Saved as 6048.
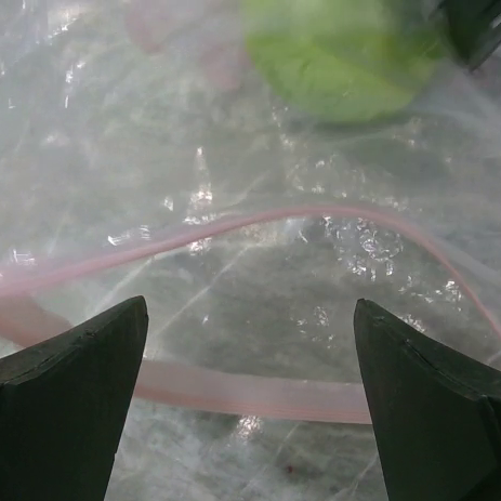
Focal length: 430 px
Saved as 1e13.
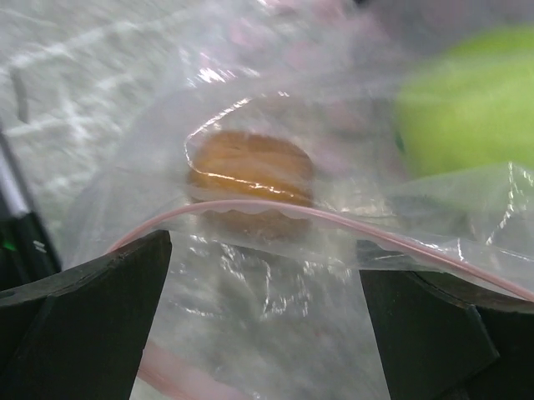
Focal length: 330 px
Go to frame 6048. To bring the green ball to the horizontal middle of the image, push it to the left.
